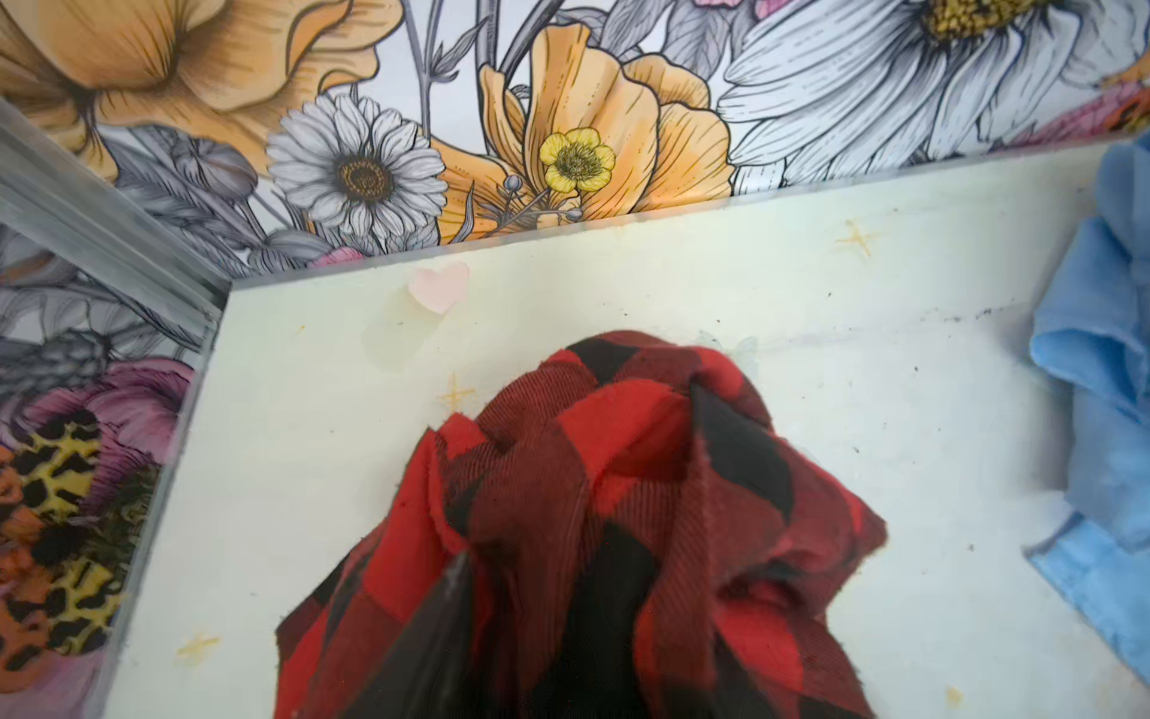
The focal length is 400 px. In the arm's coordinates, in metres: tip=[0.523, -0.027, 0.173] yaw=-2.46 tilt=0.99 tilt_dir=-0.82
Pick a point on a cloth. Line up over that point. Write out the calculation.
Cloth: at (656, 547)
Where the gripper would land: (590, 590)
Offset right in the image ≈ 0.020 m
Offset up in the image ≈ 0.004 m
Image right, in the arm's axes = (cos(yaw), sin(yaw)) = (cos(-2.46), sin(-2.46)) = (-0.777, -0.630)
Image up, in the arm's axes = (-sin(yaw), cos(yaw)) = (0.630, -0.777)
Move = offset right × image right + offset up × image up = 0.020 × (-0.777, -0.630) + 0.004 × (0.630, -0.777) = (-0.013, -0.016) m
Goal = tip + move = (0.523, -0.027) + (-0.013, -0.016) = (0.510, -0.043) m
Length of the move = √((-0.013)² + (-0.016)²) = 0.021 m
Lined up already (within 0.02 m)? 0.021 ≥ 0.02, so no
